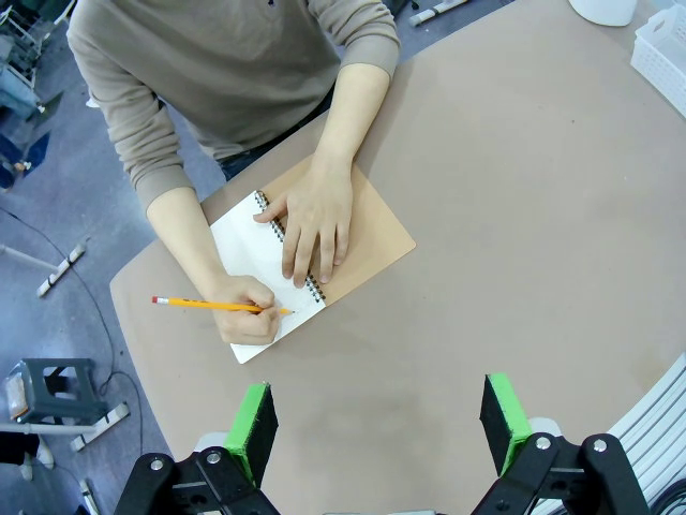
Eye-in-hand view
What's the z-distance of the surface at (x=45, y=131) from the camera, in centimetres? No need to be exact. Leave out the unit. 238
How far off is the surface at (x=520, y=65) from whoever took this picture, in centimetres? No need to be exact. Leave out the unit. 51
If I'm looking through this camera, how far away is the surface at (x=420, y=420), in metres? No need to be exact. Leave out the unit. 0.42
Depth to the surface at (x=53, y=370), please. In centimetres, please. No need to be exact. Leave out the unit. 154
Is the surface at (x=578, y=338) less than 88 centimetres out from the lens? yes
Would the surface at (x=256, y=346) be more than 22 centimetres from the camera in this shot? yes
